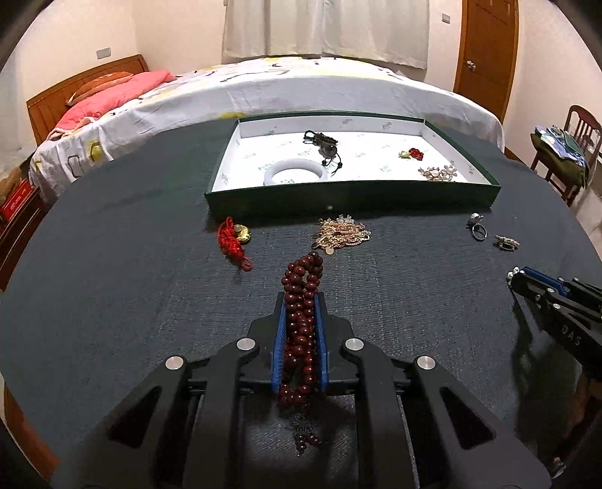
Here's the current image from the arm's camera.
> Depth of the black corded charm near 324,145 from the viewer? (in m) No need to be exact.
Estimated at 0.28 meters.
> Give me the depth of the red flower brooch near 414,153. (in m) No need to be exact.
Looks like 0.29 meters.
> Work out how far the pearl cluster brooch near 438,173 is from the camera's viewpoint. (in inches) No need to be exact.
10 inches or so.
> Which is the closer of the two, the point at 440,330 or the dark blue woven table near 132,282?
It's the point at 440,330.
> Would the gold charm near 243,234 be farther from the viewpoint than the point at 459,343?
yes
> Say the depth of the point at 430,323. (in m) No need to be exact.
Somewhere near 0.14 meters.
